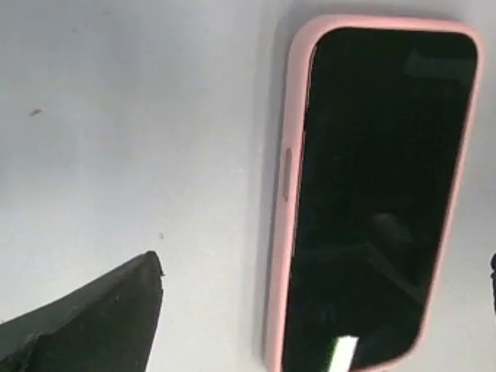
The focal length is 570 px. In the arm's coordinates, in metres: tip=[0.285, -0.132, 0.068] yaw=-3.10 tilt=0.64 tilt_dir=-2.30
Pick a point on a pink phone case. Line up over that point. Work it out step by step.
Pink phone case: at (308, 35)
Going straight down, the gripper lands at: (247, 186)
Gap right in the image ~ 0.021 m
Gap up in the image ~ 0.050 m
Image right, in the arm's axes = (cos(yaw), sin(yaw)) = (cos(-3.10), sin(-3.10)) = (-0.999, -0.042)
Image up, in the arm's axes = (-sin(yaw), cos(yaw)) = (0.042, -0.999)
Move = gap right * image right + gap up * image up = 0.021 * (-0.999, -0.042) + 0.050 * (0.042, -0.999) = (-0.019, -0.051) m
New position = tip + move = (0.285, -0.132) + (-0.019, -0.051) = (0.266, -0.183) m
Length of the move = sqrt((-0.019)**2 + (-0.051)**2) = 0.054 m
Lined up before the move (within 0.02 m)? 0.054 >= 0.02, so no
